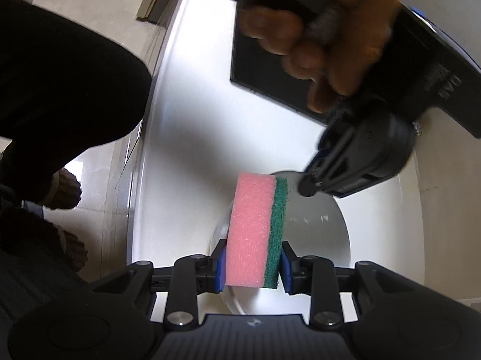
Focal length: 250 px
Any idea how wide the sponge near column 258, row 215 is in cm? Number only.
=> 2.6
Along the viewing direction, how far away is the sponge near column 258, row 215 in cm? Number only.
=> 12.2
